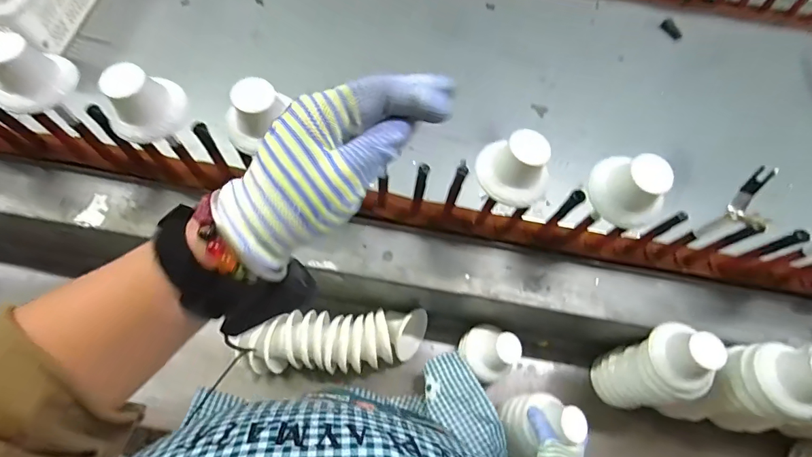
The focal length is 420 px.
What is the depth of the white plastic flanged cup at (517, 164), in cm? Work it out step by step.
Edge pixels: (518, 129), (518, 208)
Real size ~ 9.8 cm
Size in pixels = 208 - 129 = 79 px
Depth = focal length * real size / size in pixels = 420 * 9.8 / 79 = 52.1 cm
